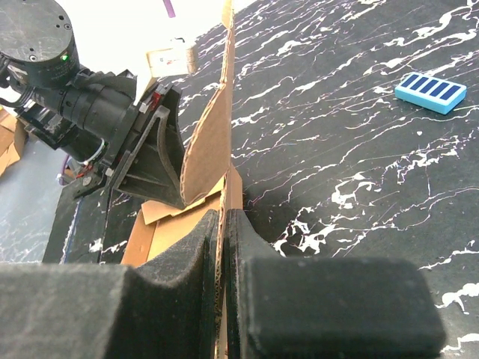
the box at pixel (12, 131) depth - 819 mm.
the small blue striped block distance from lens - 288 mm.
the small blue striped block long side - 60 mm.
